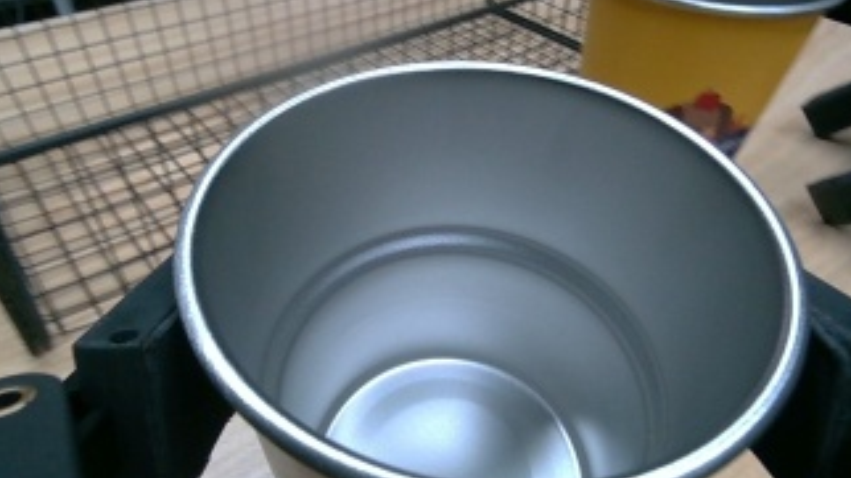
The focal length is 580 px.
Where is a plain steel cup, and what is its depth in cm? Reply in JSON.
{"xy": [490, 281], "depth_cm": 11.2}
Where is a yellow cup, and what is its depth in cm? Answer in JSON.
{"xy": [667, 17], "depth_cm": 18.2}
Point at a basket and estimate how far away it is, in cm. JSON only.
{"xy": [70, 112], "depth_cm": 32.8}
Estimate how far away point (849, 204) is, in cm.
25.6
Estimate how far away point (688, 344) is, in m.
0.08
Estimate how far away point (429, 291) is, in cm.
11.4
